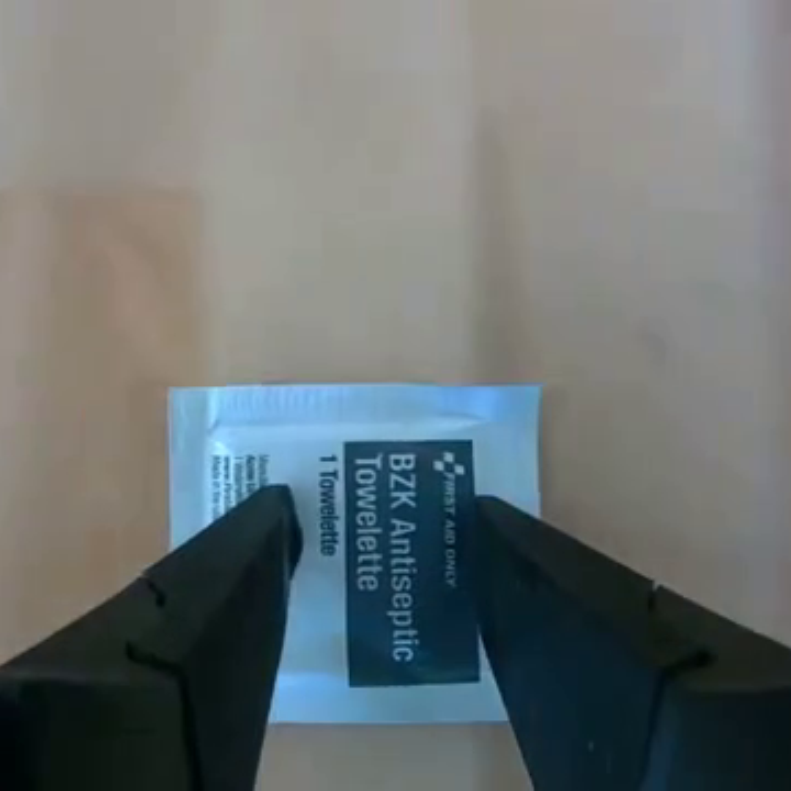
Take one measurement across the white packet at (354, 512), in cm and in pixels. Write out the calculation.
Real size: about 4.7 cm
Edge pixels: (354, 385), (354, 721)
Apparent size = 721 - 385 = 336 px
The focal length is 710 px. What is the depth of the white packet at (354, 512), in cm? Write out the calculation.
Depth = focal length * real size / apparent size = 710 * 4.7 / 336 = 9.9 cm
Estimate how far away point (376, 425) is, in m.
0.10
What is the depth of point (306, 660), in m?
0.10
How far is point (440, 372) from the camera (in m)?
0.10
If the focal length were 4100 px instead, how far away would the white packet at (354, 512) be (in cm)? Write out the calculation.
Depth = focal length * real size / apparent size = 4100 * 4.7 / 336 = 57.4 cm
